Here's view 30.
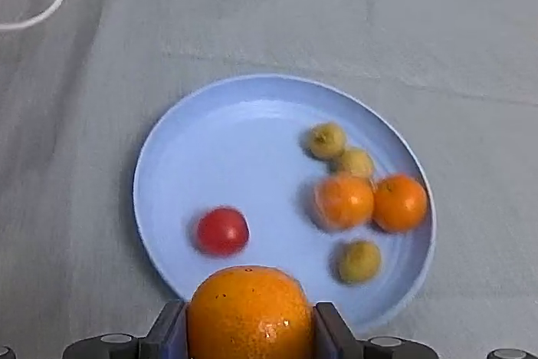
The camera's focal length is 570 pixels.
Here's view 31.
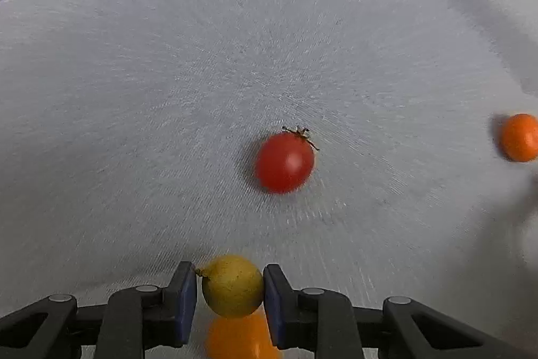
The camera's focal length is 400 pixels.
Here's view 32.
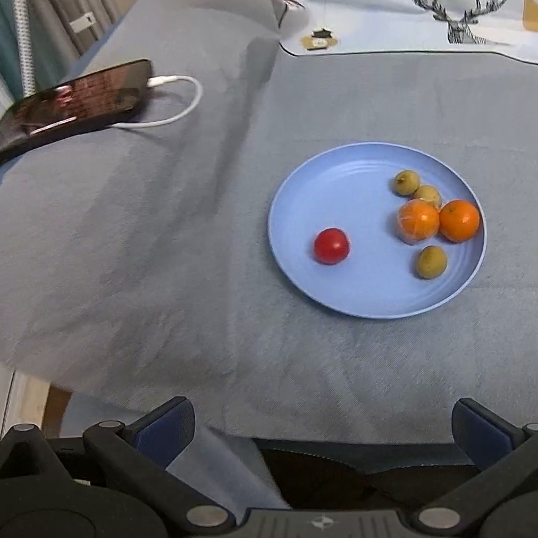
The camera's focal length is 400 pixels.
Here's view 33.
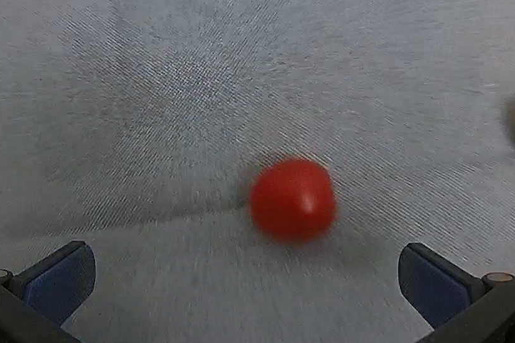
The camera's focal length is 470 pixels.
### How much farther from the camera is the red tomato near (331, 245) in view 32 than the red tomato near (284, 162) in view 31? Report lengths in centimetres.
13.3 centimeters.

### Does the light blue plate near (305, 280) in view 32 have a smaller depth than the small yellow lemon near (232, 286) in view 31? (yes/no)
No.

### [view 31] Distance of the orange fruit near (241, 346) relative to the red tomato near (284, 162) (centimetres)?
9.1 centimeters.

